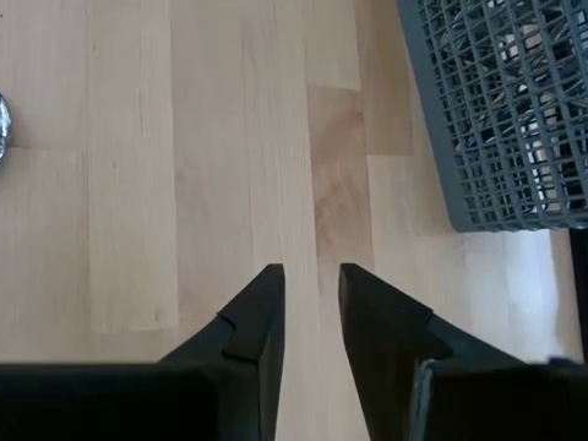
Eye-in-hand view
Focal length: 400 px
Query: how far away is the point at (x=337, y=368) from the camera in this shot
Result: About 269 millimeters.
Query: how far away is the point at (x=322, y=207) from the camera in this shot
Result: About 279 millimeters.
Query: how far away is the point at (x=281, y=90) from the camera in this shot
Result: About 274 millimeters.
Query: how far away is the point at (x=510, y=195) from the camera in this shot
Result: About 295 millimeters.
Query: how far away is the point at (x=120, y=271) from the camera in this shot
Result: About 215 millimeters.
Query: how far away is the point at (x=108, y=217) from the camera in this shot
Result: About 215 millimeters.
